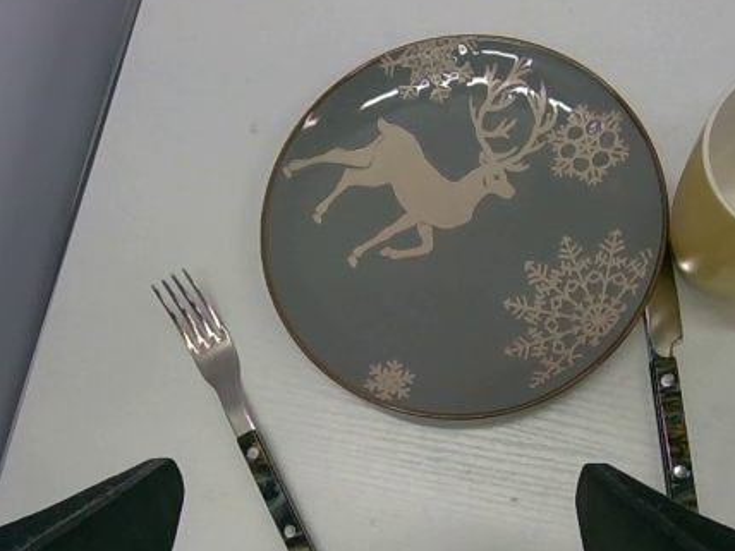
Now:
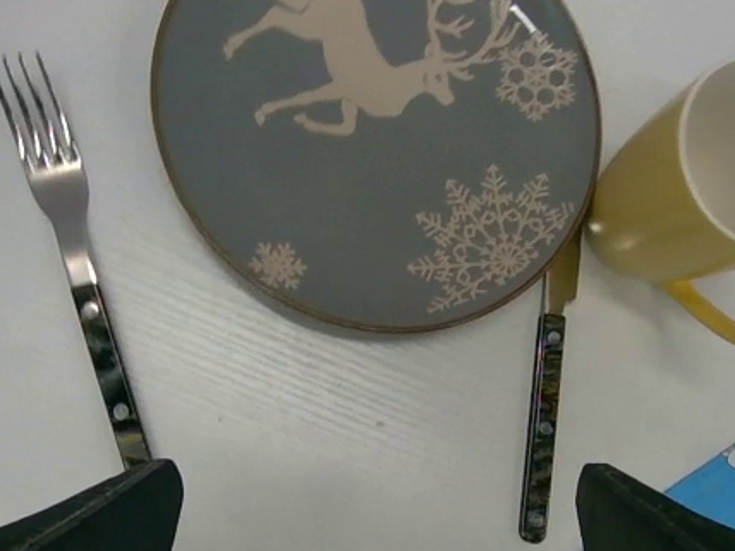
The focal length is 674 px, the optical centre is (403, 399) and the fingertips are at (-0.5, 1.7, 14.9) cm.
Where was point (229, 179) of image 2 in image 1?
[337, 319]
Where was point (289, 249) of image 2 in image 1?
[397, 364]
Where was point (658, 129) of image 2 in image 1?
[693, 163]
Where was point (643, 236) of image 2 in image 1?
[721, 262]
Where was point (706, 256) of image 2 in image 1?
out of view
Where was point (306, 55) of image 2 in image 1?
[380, 199]
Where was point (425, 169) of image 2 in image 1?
[502, 259]
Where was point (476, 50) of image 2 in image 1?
[525, 142]
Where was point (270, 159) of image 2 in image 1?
[366, 293]
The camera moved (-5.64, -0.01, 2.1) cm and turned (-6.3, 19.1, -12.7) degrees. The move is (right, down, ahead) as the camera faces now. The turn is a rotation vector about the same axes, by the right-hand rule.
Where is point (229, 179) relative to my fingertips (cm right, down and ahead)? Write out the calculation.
Match in image 1: (337, 319)
Lens distortion: small
With the camera's turn undone = (337, 319) rotated by (6.3, -19.1, 12.7) degrees = (122, 191)
Shift in x = 122 - 229 = -107 px
Pixels from centre = 122 - 403 = -281 px
Depth = (focal length · move right - pixels from centre · move ahead) / shift = (674 · (-5.64) - (-281) · 2.1) / (-107) = (-3801.36 - (-590.1)) / (-107) = -3211.26 / (-107) = 30.0 cm
Right of the camera = (x - centre x) · depth / focal length = (229 - 403) · 30.0 / 674 = -7.7 cm
Down from the camera = (y - centre y) · depth / focal length = (179 - 399) · 30.0 / 674 = -9.8 cm
From the fingertips = (right, down, depth) - fingertips = (-7.7, -9.8, 30.0) - (-0.5, 1.7, 14.9) = (-7.2, -11.5, 15.1) cm
Is that point where the fingertips would close? no
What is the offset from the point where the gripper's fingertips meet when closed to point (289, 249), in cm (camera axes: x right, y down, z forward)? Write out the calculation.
Match in image 1: (397, 364)
Lens distortion: small
With the camera's turn undone = (397, 364) rotated by (6.3, -19.1, 12.7) degrees = (180, 258)
Shift in x = 180 - 289 = -109 px
Pixels from centre = 180 - 403 = -223 px
Depth = (focal length · move right - pixels from centre · move ahead) / shift = (674 · (-5.64) - (-223) · 2.1) / (-109) = (-3801.36 - (-468.3)) / (-109) = -3333.06 / (-109) = 30.6 cm
Right of the camera = (x - centre x) · depth / focal length = (289 - 403) · 30.6 / 674 = -5.2 cm
Down from the camera = (y - centre y) · depth / focal length = (249 - 399) · 30.6 / 674 = -6.8 cm
From the fingertips = (right, down, depth) - fingertips = (-5.2, -6.8, 30.6) - (-0.5, 1.7, 14.9) = (-4.7, -8.5, 15.7) cm
Is that point where the fingertips would close? no
